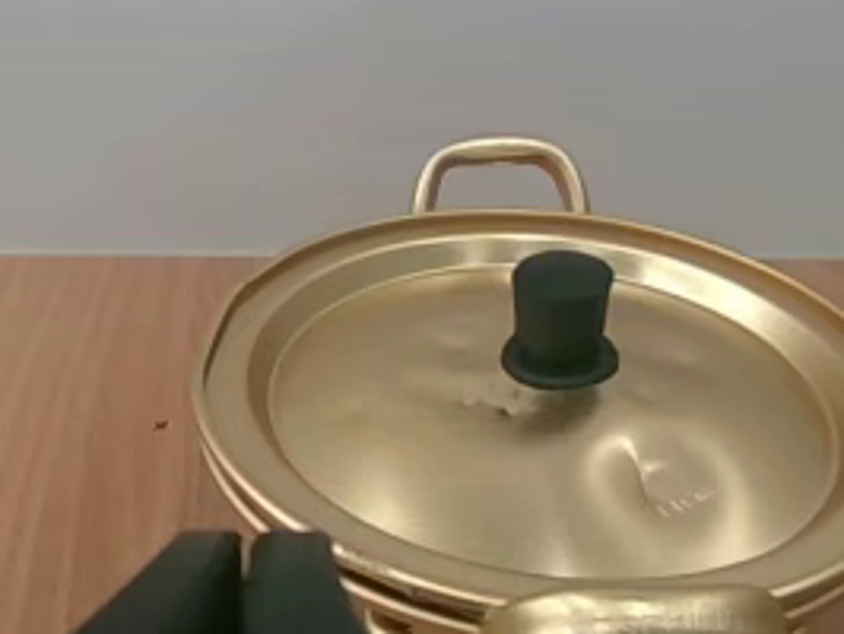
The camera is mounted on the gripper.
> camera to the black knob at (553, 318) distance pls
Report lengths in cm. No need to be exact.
28 centimetres
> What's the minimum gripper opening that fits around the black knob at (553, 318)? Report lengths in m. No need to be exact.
0.02 metres
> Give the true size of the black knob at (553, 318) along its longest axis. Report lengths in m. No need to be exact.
0.03 metres
